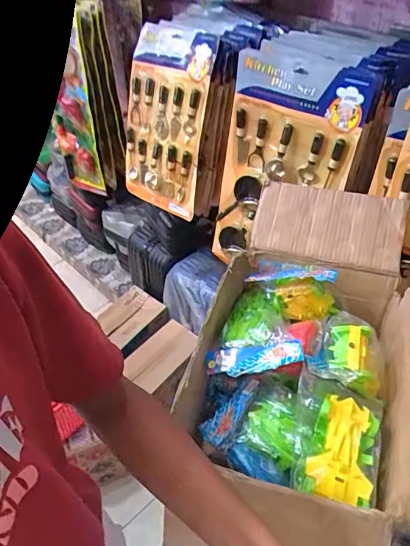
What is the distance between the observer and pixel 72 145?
151.1 centimetres

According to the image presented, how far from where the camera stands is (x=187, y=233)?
1.394 meters

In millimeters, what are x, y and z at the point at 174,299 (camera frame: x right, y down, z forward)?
(-102, 88, 1459)

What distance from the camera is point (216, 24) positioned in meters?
1.002

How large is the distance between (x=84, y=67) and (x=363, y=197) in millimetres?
980

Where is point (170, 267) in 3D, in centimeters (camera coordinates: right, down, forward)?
(-11.4, -1.7, 145.6)

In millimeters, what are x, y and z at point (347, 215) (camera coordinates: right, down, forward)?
(263, -106, 811)

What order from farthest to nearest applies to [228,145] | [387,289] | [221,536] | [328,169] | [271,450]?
[228,145]
[328,169]
[387,289]
[271,450]
[221,536]

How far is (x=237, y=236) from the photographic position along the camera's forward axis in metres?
1.045

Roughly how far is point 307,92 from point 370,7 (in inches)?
14.05

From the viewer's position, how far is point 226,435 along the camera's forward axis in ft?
2.259

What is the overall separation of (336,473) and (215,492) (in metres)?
0.295

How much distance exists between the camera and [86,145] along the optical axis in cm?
149.8

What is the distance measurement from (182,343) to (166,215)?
16.83 inches

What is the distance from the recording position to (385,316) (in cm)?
79.9

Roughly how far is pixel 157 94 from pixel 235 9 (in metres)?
0.297

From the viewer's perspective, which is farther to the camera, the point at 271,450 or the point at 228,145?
the point at 228,145

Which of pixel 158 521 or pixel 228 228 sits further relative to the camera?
pixel 158 521

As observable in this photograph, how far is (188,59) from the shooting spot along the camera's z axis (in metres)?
1.011

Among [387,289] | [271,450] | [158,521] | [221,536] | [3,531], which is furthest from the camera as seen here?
[158,521]

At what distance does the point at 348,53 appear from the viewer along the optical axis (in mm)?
826

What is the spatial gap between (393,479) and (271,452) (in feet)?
0.568

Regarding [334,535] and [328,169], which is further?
[328,169]
